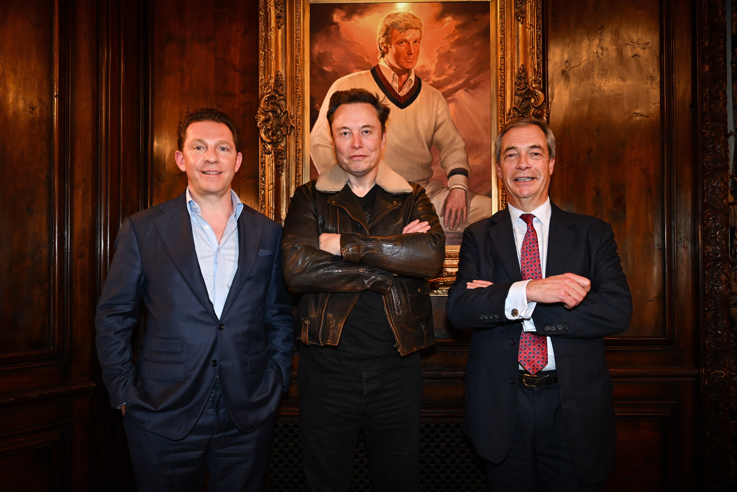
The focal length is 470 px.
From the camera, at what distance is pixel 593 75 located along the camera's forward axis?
3.19 meters

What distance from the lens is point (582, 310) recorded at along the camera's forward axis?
1.91 metres

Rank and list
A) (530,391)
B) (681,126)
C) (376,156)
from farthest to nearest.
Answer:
(681,126), (376,156), (530,391)

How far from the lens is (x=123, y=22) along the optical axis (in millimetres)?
3035

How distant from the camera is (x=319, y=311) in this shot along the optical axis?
221 cm

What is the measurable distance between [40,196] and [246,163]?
1214 millimetres

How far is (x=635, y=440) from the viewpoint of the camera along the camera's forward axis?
305 centimetres

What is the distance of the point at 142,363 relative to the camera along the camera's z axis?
207 centimetres

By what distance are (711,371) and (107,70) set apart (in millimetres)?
4134

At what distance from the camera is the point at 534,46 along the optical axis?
3149 millimetres

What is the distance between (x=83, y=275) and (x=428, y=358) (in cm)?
215

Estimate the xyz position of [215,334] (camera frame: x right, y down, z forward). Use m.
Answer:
(-0.66, 0.39, 2.05)

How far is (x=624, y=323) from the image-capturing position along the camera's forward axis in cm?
196

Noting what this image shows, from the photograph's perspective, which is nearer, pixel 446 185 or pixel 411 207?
pixel 411 207

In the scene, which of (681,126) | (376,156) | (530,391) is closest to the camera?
(530,391)

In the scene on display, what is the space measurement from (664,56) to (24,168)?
390 centimetres

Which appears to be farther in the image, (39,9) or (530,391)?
(39,9)

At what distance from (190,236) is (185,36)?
1.85 meters

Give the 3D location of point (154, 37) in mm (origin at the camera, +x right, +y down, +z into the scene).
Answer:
(-1475, -1433, 3271)

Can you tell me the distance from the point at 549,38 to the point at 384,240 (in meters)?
2.08

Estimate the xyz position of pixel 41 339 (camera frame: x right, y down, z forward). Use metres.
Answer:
(-1.77, 0.51, 2.56)

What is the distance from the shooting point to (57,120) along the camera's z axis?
2.60 metres

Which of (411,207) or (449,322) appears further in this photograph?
(449,322)
